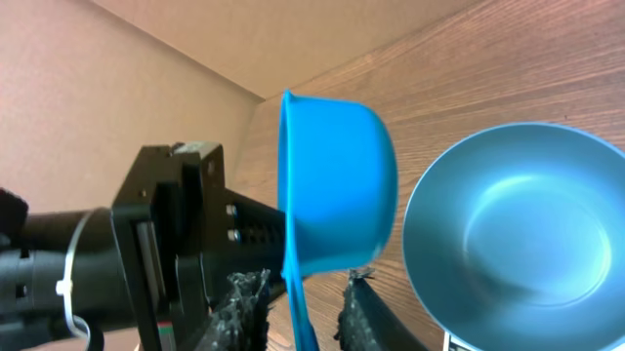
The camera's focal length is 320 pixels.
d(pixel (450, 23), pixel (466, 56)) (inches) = 3
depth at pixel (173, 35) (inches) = 27
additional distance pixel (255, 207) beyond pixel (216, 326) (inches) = 4
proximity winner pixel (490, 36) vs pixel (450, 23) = pixel (490, 36)
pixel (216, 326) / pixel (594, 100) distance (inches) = 15
